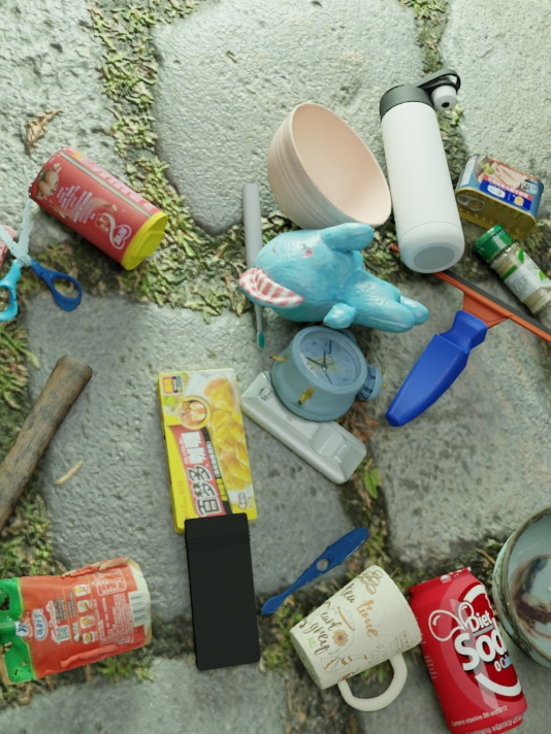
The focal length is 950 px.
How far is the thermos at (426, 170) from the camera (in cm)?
103.6
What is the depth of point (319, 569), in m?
0.883
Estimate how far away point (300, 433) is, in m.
0.923
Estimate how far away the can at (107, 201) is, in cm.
93.5
